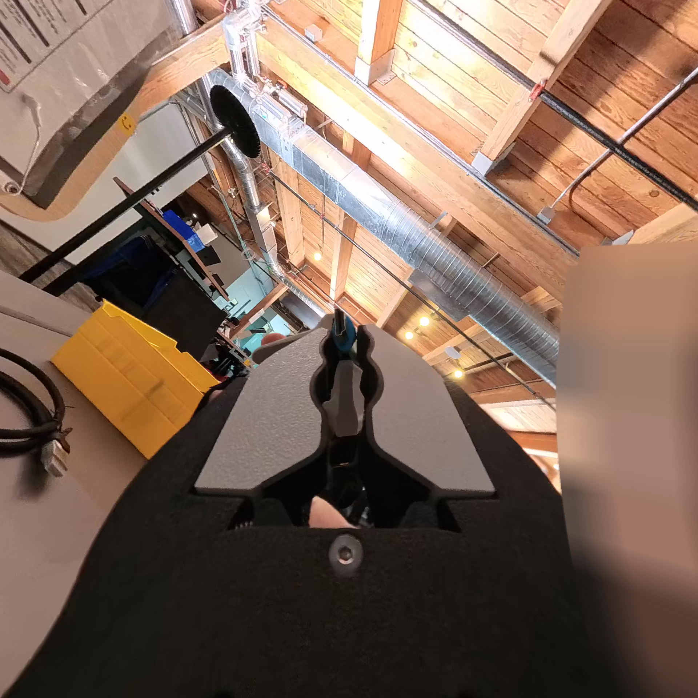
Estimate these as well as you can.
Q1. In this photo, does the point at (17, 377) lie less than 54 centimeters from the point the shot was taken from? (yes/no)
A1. yes

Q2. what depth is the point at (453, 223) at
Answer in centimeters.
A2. About 286.2 centimeters.

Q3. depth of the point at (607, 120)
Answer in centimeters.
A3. Roughly 187.6 centimeters.

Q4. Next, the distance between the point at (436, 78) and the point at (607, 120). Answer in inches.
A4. The distance is about 50.2 inches.

